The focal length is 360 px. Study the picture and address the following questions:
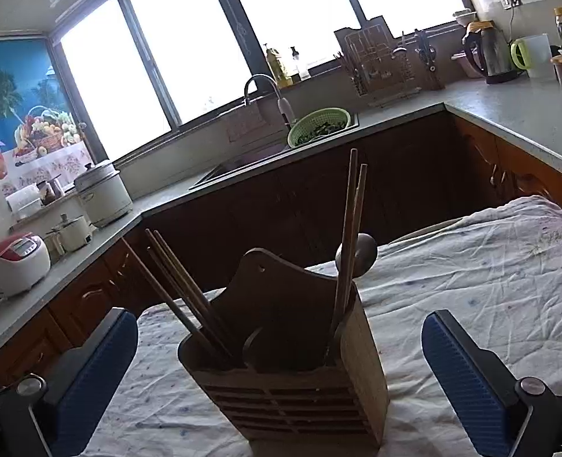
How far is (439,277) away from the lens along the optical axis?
1.441 ft

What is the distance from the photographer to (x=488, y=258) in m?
0.420

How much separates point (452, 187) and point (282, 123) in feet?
3.150

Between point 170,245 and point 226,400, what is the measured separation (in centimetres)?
145.4

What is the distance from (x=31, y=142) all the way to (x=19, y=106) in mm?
259

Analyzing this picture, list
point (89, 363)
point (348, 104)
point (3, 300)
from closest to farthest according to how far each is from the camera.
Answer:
point (89, 363), point (3, 300), point (348, 104)

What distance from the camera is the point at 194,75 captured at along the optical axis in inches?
80.88

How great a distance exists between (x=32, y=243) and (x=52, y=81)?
1.521m

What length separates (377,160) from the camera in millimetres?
1310

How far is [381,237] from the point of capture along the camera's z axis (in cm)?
144.6

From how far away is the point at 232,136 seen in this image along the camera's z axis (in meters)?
1.949

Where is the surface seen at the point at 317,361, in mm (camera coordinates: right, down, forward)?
(30, 108, 275)

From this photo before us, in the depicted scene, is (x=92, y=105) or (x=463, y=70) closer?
(x=463, y=70)

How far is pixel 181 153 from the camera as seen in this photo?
2080 mm

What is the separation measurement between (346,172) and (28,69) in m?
2.184

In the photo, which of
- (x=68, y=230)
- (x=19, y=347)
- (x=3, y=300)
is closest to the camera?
(x=19, y=347)

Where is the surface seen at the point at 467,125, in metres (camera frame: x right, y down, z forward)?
(0.597, -0.319, 0.995)

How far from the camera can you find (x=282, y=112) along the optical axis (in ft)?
5.631

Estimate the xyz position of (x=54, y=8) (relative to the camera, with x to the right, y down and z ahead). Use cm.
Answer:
(-157.1, -149.1, 173.5)

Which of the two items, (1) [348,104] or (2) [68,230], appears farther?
(1) [348,104]

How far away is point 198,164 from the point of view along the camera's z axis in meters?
2.070

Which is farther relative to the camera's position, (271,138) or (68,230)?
(271,138)

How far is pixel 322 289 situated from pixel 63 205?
2004 millimetres
